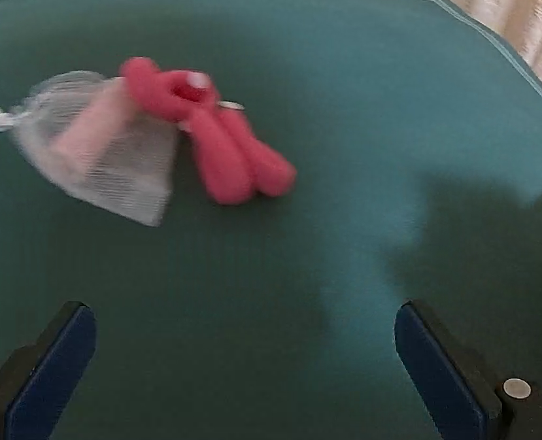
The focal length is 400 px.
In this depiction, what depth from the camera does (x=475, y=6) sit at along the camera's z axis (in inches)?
21.89

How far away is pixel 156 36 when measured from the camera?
0.32m

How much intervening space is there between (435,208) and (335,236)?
7.3 cm

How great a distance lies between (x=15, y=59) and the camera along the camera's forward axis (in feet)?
0.93

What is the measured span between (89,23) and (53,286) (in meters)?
0.28

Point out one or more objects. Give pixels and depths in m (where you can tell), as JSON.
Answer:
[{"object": "green table mat", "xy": [245, 255], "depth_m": 0.202}, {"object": "mesh pouch", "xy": [108, 150]}]

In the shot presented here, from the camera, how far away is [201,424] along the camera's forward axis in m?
0.15

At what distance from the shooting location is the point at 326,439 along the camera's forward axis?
15.4 cm

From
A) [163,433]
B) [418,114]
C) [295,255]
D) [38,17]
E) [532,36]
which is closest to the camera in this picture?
[163,433]

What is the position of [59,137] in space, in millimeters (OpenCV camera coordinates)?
(-109, -41, 186)

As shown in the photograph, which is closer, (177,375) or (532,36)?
(177,375)

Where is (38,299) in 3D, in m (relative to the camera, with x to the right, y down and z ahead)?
(-0.110, 0.040, 0.170)

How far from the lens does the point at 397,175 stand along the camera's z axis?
25.2cm

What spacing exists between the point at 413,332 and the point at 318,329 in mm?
87

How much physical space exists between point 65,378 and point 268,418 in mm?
97

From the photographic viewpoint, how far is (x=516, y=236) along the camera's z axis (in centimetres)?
23.6

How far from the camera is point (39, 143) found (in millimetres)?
180

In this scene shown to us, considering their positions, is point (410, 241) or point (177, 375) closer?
point (177, 375)
